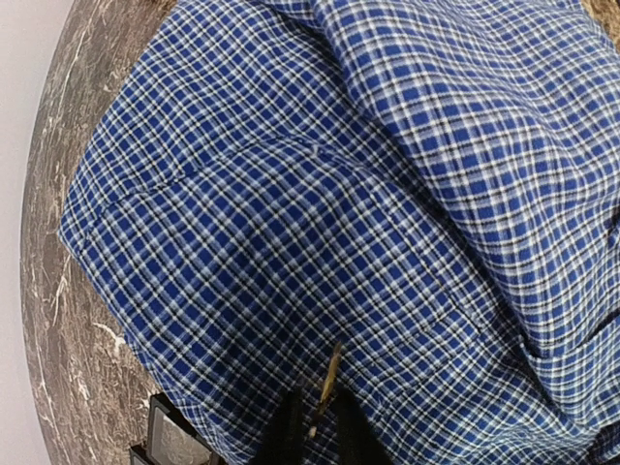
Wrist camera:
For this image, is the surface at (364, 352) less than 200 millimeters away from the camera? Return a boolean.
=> True
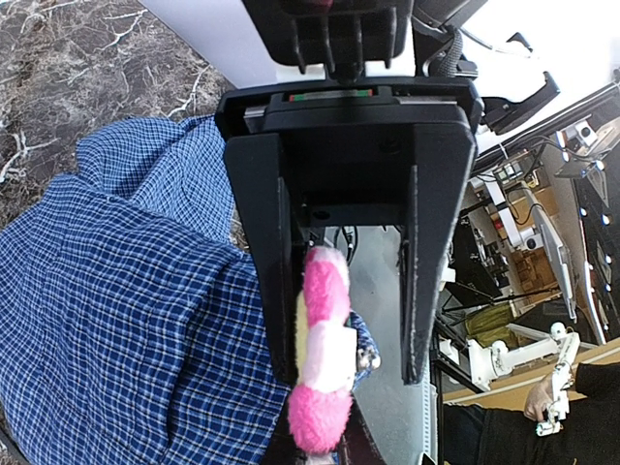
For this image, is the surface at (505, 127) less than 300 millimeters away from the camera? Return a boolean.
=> False
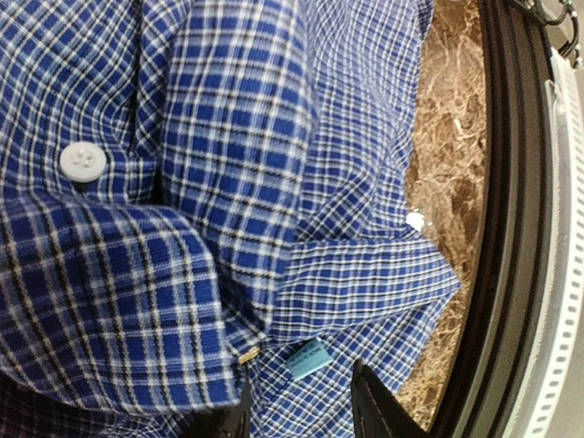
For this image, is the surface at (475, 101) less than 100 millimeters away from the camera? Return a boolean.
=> False
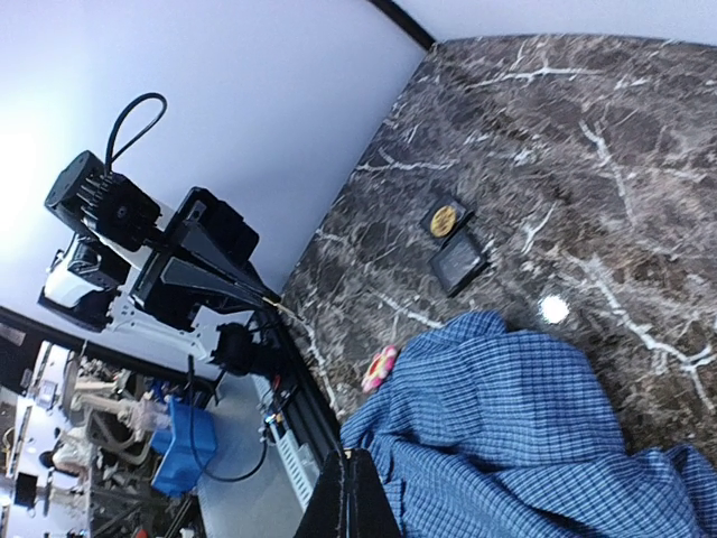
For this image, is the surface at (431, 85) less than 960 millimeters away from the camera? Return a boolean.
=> True
